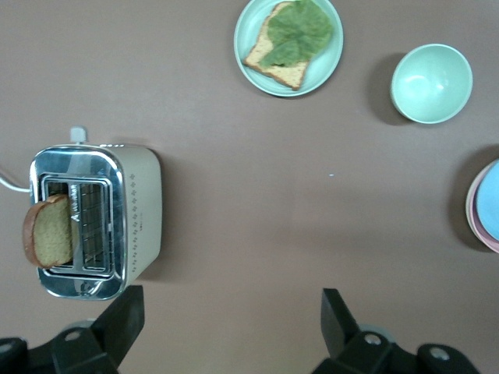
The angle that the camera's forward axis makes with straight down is 8 deg.
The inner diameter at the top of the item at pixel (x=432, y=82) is 5 in.
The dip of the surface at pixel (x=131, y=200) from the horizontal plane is 88 deg.
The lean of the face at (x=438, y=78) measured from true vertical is 69 deg.
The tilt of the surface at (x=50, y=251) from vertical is 16 deg.
